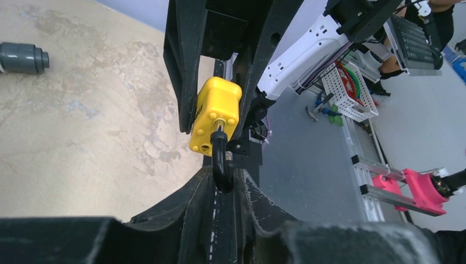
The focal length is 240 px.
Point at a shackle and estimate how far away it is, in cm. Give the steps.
Location: (221, 165)
Endpoints: (216, 130), (225, 193)
Size in the image = sqrt((225 - 216)^2 + (193 - 130)^2) = 64 px
Actual size ≈ 3.7 cm
Depth = focal length * actual size / size in the image = 240 * 3.7 / 64 = 13.9 cm
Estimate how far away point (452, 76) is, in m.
2.21
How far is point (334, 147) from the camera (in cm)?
82.5
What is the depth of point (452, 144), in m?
2.01
